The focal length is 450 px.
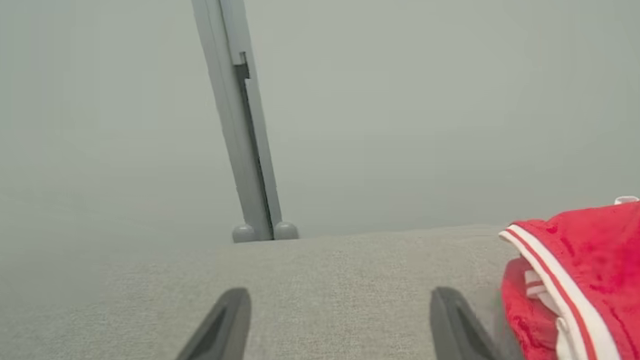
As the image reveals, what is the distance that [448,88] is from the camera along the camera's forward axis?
65.5cm

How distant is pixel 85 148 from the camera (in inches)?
28.72

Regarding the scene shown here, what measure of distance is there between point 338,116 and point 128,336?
1.538ft

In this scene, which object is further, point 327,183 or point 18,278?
point 327,183

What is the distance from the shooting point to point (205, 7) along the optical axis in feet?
2.149

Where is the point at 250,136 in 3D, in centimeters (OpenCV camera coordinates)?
(-11.0, -6.6, 72.4)

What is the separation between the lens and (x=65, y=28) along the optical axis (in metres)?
0.673

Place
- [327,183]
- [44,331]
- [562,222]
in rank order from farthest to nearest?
[327,183] > [44,331] > [562,222]

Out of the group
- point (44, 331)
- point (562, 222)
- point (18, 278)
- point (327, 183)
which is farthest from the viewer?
point (327, 183)

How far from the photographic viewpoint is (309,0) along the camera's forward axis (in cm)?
63.4

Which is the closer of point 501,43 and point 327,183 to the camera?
point 501,43

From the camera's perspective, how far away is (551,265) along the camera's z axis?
22.5 centimetres

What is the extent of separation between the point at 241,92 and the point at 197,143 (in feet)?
0.340

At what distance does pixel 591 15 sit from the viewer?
0.611m

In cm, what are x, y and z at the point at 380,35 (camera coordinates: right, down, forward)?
(8.1, -19.0, 64.0)

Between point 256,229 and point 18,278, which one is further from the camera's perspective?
point 256,229

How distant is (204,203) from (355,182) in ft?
0.830

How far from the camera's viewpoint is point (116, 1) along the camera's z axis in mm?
658

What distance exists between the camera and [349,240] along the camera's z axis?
398 mm

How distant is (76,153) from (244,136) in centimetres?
27.3

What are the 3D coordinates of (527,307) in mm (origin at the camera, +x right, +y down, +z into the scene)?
(110, 67, 226)

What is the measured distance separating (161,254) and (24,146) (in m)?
0.473

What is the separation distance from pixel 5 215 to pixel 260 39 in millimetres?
539
